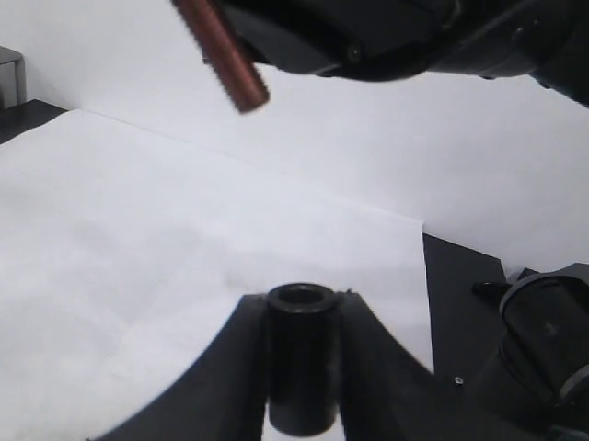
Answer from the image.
point-to-point distance the spot at pixel (18, 408)–the spot at pixel (215, 254) (m) = 0.239
point-to-point distance the spot at pixel (122, 170)–the black sleeve at (301, 368) (m) = 0.576
point-to-point distance the spot at pixel (5, 243)–the spot at pixel (162, 141) (m) = 0.305
point-to-point distance the spot at pixel (351, 57)–the spot at pixel (204, 233) (m) = 0.417
extra camera distance the spot at pixel (162, 141) compared to the black sleeve at (301, 368) (m) = 0.616
